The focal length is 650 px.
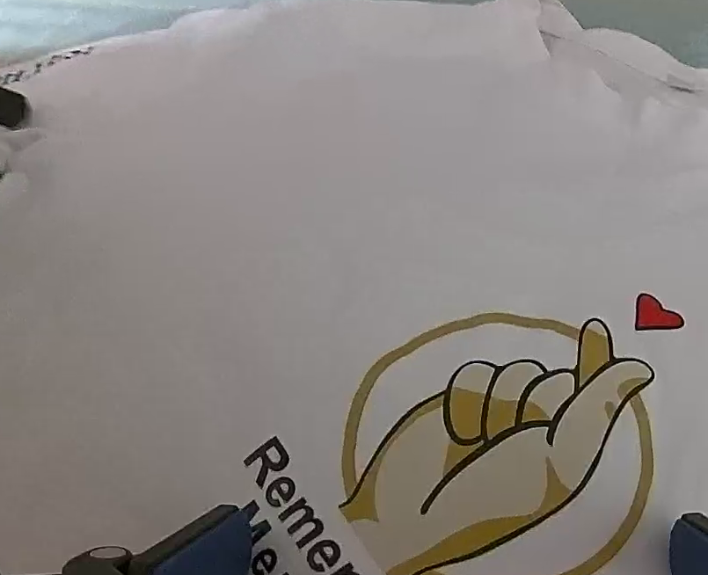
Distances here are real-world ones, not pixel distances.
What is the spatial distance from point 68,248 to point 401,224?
0.124m

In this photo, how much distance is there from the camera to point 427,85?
0.262m

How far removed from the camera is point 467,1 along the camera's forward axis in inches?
13.25

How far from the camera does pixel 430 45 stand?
0.936ft

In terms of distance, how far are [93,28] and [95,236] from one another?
0.238 m

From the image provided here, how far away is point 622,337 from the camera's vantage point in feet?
0.560

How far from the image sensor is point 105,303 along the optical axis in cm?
21.0

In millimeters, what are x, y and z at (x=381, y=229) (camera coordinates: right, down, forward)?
(8, -18, 209)

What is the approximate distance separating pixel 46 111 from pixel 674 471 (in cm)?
31.8

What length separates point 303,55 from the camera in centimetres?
29.4

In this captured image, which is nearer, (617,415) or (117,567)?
(117,567)

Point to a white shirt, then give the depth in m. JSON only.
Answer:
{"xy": [397, 216], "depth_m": 0.212}

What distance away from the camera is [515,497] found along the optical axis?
14.9 centimetres

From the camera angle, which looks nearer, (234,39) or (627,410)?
(627,410)

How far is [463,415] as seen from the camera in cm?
16.5

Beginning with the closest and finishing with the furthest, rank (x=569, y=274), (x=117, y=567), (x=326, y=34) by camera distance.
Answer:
(x=117, y=567)
(x=569, y=274)
(x=326, y=34)

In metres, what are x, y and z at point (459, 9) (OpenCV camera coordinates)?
(0.048, -0.142, 0.311)

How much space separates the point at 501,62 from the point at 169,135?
143mm
